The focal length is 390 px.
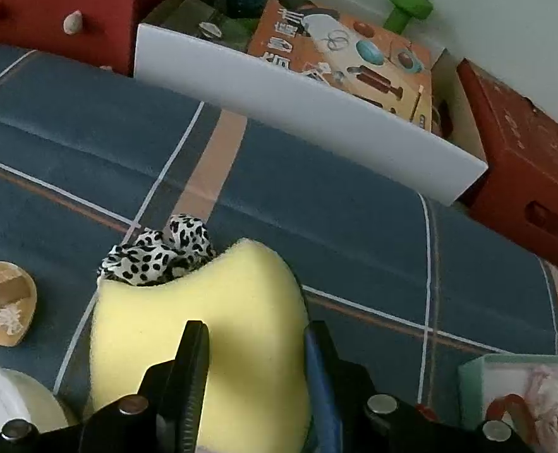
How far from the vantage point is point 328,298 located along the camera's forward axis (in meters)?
0.28

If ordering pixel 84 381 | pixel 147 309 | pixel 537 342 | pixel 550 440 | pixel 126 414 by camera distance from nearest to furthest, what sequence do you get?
pixel 126 414 → pixel 147 309 → pixel 84 381 → pixel 550 440 → pixel 537 342

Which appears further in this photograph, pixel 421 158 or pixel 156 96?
pixel 421 158

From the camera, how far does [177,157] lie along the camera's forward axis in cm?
30.4

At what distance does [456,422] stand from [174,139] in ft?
1.08

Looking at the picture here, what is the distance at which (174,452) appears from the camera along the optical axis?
65 millimetres

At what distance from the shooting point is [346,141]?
1.315ft

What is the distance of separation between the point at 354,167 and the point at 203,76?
0.18 meters

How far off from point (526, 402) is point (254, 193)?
1.048ft

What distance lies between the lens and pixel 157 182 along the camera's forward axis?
28.4 centimetres

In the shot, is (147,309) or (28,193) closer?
(147,309)

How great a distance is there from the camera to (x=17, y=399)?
0.10m

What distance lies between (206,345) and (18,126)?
0.899 ft

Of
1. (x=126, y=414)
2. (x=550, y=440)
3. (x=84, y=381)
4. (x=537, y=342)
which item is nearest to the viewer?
(x=126, y=414)

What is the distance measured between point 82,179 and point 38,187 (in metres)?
0.04

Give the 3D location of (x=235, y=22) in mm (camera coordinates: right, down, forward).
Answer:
(-50, -251, 427)

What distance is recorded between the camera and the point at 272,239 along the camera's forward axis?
292 millimetres

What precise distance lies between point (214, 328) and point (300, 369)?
3.2cm

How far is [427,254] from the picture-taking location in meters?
0.34

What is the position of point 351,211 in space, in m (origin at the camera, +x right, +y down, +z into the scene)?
(0.064, -0.013, 0.338)

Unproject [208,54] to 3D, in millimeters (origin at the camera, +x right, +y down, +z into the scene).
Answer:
(-67, -171, 354)

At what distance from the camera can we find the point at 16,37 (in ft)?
1.15

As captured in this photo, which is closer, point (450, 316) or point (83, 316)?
point (83, 316)
